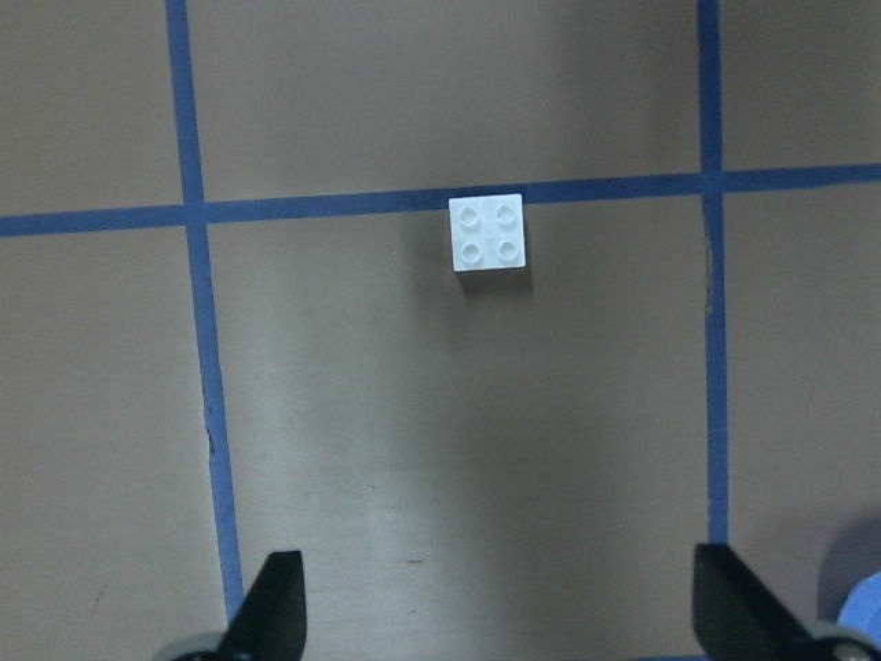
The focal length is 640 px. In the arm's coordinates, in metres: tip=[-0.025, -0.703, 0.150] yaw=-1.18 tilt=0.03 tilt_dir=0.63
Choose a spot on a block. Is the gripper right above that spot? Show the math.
Block: pixel (487, 233)
Spot straight below the gripper: (474, 426)
Gap right in the picture: about 0.007 m
Gap up in the picture: about 0.091 m
Picture right, in the arm's axes = (cos(yaw), sin(yaw)) = (cos(-1.18), sin(-1.18)) = (0.381, -0.925)
Picture up, in the arm's axes = (-sin(yaw), cos(yaw)) = (0.925, 0.381)
Move = gap right * picture right + gap up * picture up = 0.007 * (0.381, -0.925) + 0.091 * (0.925, 0.381) = (0.087, 0.028) m
Goal = tip + move = (-0.025, -0.703) + (0.087, 0.028) = (0.062, -0.675) m
Length of the move = sqrt(0.087^2 + 0.028^2) = 0.091 m
Lined up (within 0.02 m)? 0.091 >= 0.02, so no
